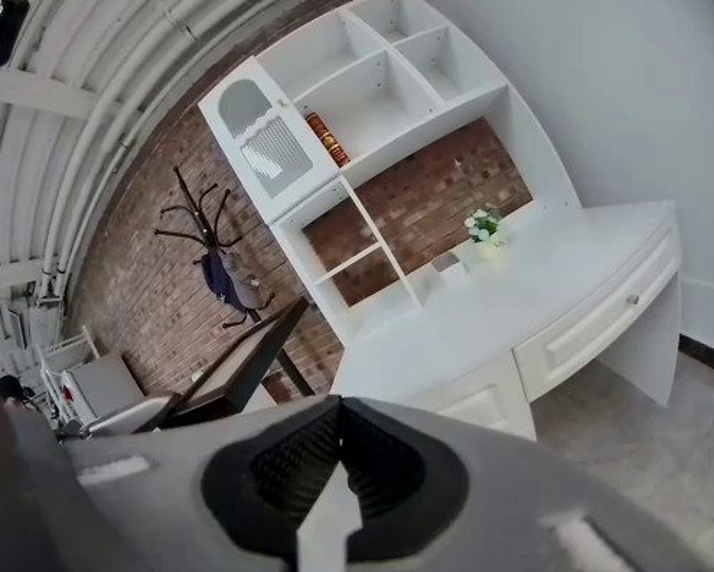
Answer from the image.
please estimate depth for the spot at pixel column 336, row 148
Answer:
about 0.725 m
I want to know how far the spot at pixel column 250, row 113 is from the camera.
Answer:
about 0.643 m
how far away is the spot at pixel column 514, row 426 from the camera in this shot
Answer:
about 0.385 m
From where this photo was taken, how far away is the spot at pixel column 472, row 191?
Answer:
about 0.935 m
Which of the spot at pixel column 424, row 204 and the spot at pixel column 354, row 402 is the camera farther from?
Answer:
the spot at pixel column 424, row 204
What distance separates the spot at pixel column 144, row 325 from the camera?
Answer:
about 1.306 m
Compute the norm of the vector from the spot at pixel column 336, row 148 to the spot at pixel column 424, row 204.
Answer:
about 0.471 m
